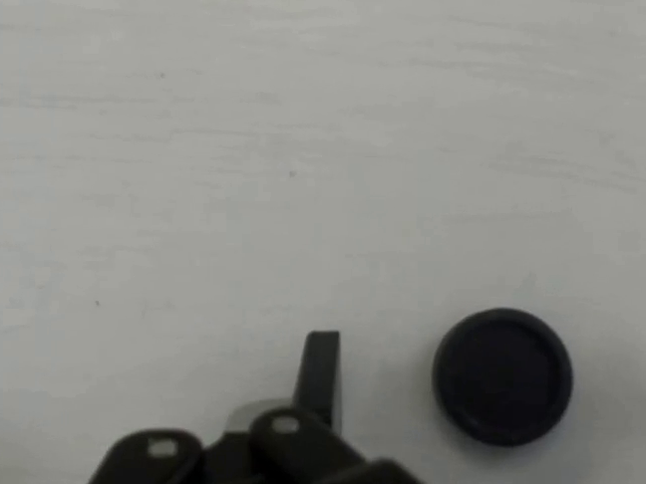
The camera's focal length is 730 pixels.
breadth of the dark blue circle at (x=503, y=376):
3cm
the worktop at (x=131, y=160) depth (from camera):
17cm
